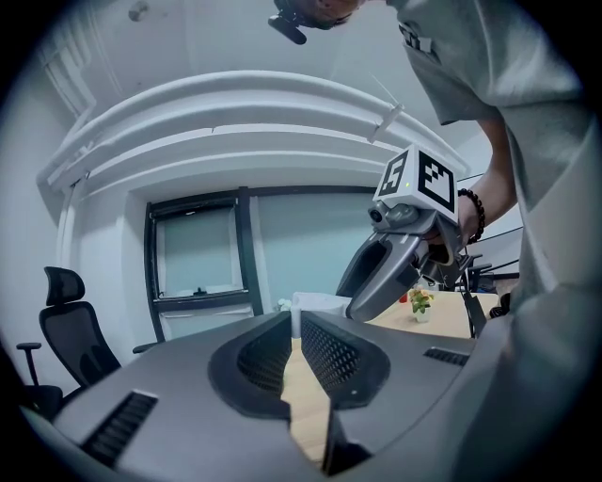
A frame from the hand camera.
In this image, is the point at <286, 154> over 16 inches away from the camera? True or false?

true

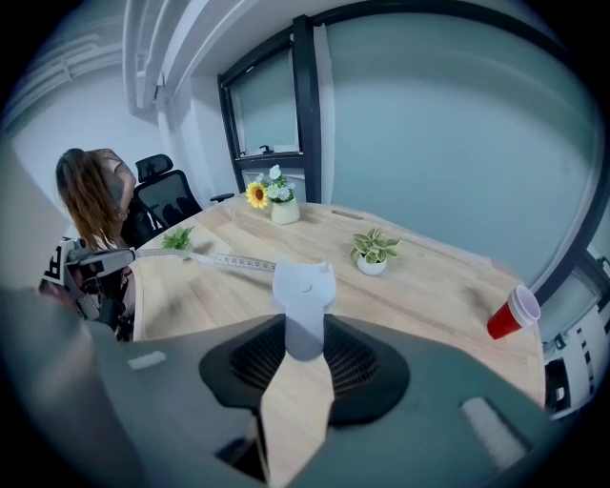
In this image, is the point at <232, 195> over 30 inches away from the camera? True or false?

true

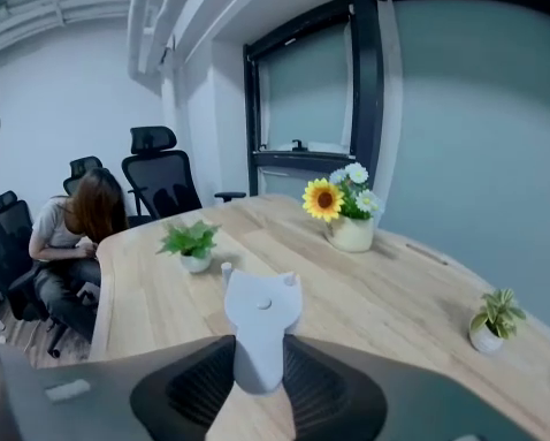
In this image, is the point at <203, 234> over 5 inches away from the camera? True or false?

true

